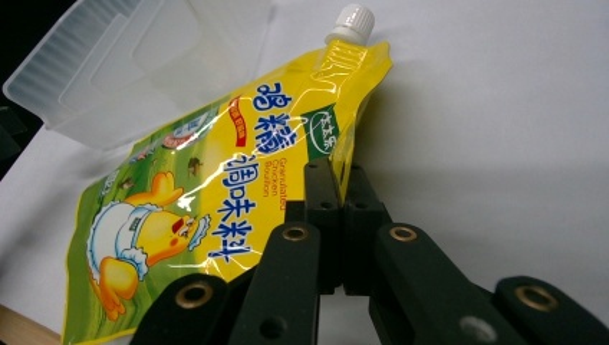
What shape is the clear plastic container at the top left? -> Rectangular, like an open box
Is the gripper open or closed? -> The gripper's jaws are closed, or very nearly closed.
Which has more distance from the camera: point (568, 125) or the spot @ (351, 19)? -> Of the two, the spot @ (351, 19) and point (568, 125), the farther is the spot @ (351, 19).
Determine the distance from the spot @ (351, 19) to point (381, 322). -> The distance separating the spot @ (351, 19) and point (381, 322) is roughly 15.3 cm.
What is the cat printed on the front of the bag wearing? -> It's a cartoon chicken, not a cat, wearing a white apron.
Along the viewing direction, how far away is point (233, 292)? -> Point (233, 292) is at a depth of 6.2 cm.
